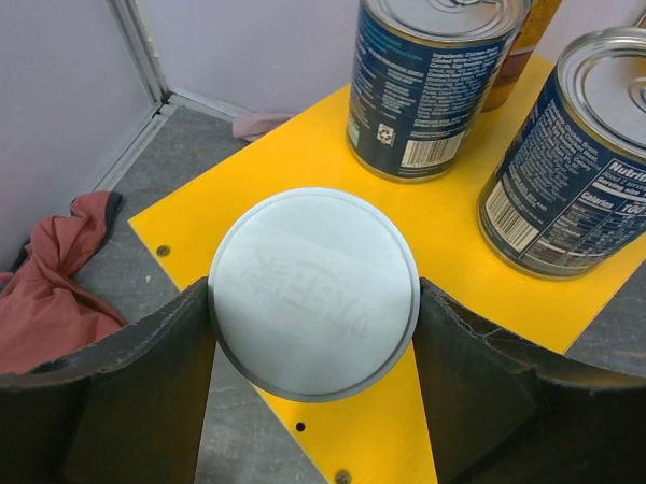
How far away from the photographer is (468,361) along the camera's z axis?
0.295 feet

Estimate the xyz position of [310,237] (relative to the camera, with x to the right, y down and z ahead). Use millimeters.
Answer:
(-4, -1, 129)

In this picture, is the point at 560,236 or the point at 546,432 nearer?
the point at 546,432

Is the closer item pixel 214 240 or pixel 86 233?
pixel 214 240

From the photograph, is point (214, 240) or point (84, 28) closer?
point (214, 240)

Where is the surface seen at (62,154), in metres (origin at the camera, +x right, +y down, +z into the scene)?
(-0.426, -0.144, 0.679)

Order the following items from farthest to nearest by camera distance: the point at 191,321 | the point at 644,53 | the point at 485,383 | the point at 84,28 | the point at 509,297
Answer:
1. the point at 84,28
2. the point at 509,297
3. the point at 644,53
4. the point at 191,321
5. the point at 485,383

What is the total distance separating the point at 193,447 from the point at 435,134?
8.12 inches

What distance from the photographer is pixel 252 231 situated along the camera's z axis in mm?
129

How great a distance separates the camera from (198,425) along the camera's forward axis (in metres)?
0.117

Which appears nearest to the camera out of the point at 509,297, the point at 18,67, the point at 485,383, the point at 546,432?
the point at 546,432

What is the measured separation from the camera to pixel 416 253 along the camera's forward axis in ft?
0.866

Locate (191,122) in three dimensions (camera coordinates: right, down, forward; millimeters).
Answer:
(-246, -224, 780)

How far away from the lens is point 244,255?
0.129 m

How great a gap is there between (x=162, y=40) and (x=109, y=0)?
95mm

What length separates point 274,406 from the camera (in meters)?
0.221

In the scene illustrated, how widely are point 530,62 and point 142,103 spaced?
0.705m

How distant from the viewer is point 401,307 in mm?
127

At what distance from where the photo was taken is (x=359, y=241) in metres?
0.128

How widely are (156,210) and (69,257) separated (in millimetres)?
424

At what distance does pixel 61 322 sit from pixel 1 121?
0.970ft

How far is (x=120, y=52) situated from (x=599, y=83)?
75.1 cm

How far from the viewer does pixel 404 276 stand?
0.128 meters
